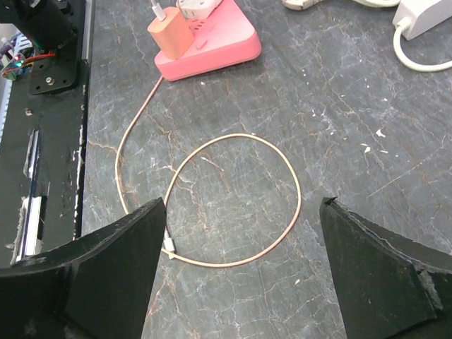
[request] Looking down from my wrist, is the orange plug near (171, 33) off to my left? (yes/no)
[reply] Yes.
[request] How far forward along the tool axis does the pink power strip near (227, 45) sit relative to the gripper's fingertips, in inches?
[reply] Roughly 10.3 in.
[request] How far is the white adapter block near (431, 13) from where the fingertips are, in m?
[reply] Roughly 0.351 m.
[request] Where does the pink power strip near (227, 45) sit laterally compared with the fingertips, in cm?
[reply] Left 2.0 cm.
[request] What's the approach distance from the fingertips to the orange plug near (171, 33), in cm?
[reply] Roughly 26.3 cm.
